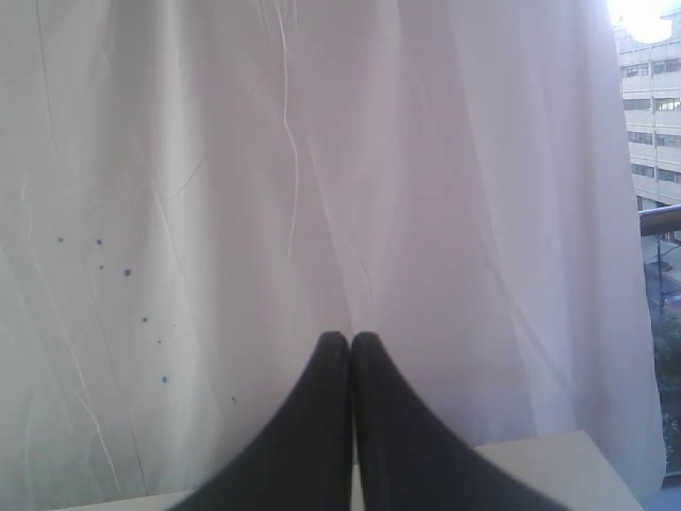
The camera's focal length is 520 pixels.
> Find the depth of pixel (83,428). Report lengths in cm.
88.8
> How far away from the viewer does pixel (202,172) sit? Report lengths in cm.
77.9
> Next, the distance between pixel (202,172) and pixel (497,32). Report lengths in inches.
18.1
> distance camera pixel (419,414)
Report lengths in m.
0.083
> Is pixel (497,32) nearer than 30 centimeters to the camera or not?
no
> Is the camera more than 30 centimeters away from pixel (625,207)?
yes
